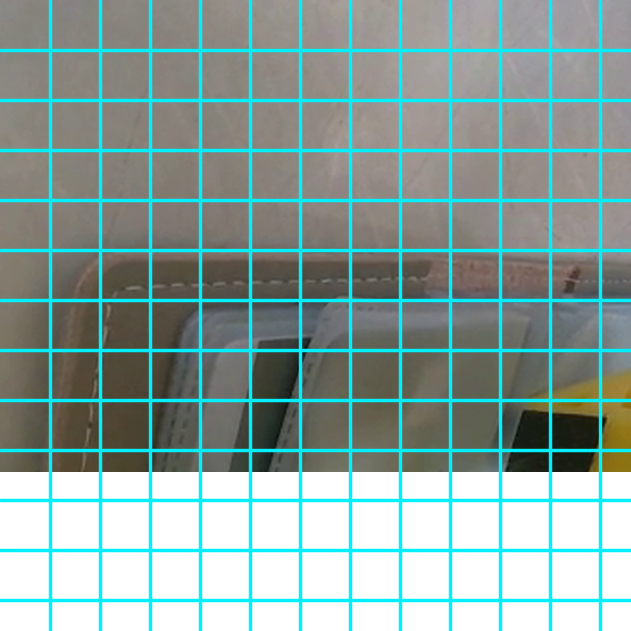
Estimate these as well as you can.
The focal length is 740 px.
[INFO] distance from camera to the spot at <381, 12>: 9.6 cm
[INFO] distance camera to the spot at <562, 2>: 12.0 cm
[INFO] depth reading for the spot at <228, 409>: 8.9 cm
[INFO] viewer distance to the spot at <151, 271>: 8.2 cm
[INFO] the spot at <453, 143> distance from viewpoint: 11.3 cm
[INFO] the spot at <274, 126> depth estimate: 9.1 cm
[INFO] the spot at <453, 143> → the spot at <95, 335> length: 6.2 cm
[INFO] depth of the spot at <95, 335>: 7.7 cm
